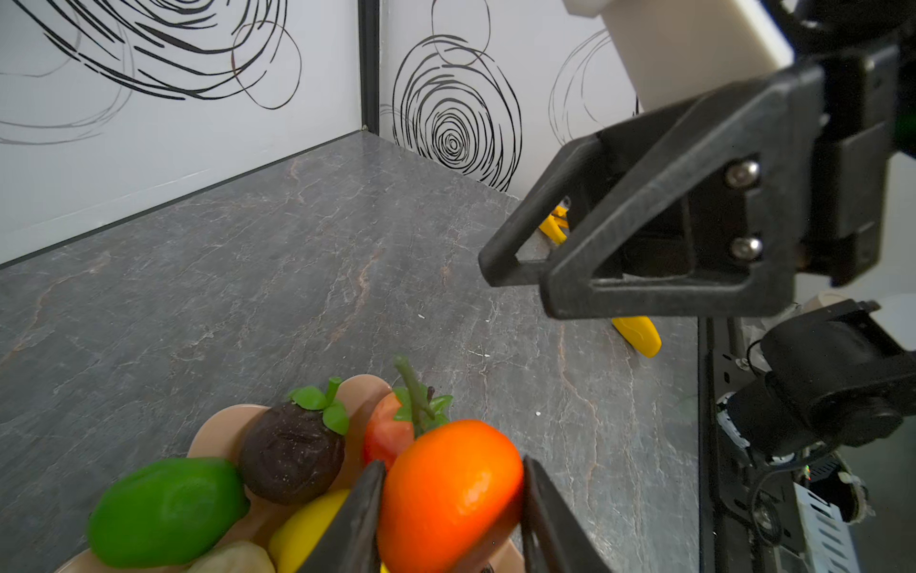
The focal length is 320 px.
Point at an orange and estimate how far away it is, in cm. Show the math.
Pixel: (450, 516)
Endpoints: (382, 496), (521, 496)
Apparent size = 521 - 382 = 139 px
Real size ~ 3.5 cm
Distance from the camera = focal length * real size / apparent size = 320 * 3.5 / 139 = 8.1 cm
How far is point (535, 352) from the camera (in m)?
0.377
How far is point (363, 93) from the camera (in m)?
0.700
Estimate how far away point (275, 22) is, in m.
0.503
